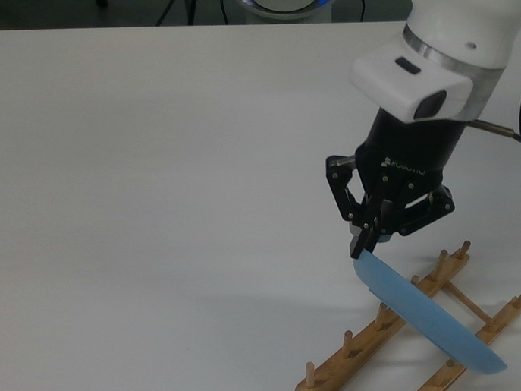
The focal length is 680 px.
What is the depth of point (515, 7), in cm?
48.4
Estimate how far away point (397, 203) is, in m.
0.617
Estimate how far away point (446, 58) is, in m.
0.506
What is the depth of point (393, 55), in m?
0.506
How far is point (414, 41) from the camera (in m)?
0.517
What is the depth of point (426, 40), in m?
0.508
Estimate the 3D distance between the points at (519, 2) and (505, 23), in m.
0.017
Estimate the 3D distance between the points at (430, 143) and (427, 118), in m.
0.021
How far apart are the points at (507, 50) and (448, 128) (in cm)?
7.4
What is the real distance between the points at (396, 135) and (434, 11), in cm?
10.1
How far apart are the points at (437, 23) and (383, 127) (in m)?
0.098
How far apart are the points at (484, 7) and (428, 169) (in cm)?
14.1
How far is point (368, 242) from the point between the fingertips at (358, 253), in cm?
2.3
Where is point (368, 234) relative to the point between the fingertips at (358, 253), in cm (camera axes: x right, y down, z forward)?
1.0, -1.8, -1.2
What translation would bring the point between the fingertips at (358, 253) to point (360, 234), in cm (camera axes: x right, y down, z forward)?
0.2, -1.8, -2.5
